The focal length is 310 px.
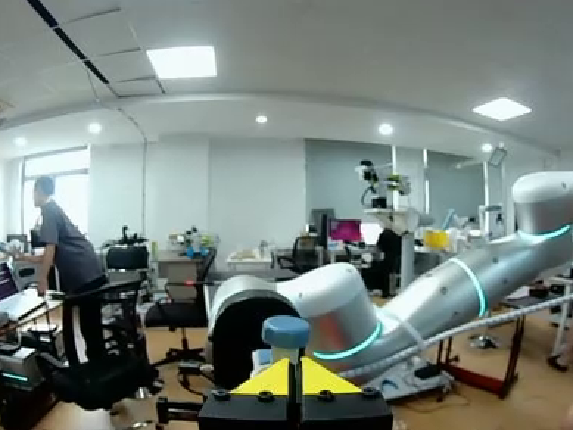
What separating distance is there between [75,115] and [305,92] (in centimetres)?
278.5

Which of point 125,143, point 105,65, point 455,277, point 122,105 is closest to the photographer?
point 455,277

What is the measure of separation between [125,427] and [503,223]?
5047 millimetres

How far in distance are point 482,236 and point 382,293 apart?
1.825 meters

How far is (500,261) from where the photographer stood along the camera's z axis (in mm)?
378

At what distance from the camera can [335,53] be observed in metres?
2.515

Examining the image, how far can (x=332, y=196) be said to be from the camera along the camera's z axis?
17.391 ft

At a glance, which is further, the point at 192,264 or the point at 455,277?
the point at 192,264

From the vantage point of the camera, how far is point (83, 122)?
3339mm

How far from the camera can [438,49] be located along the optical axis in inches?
87.09

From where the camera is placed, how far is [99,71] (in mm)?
2357

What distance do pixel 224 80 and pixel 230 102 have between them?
0.374m

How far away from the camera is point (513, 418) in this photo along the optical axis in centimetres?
123.1

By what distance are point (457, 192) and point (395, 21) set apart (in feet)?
15.418

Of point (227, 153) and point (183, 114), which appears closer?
point (183, 114)

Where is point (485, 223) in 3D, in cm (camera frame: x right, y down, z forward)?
(304.6, 6.0, 411.6)

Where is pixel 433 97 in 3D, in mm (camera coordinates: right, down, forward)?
(1752, -1453, 3299)

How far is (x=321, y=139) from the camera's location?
5.247 meters

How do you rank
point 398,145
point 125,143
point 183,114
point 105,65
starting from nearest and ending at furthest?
point 105,65 < point 183,114 < point 125,143 < point 398,145

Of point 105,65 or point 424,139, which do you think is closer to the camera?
point 105,65

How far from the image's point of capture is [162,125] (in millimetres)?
4046

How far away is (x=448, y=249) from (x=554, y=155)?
353.6 cm

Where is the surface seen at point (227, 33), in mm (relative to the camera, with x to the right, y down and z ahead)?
(-464, -1446, 2141)
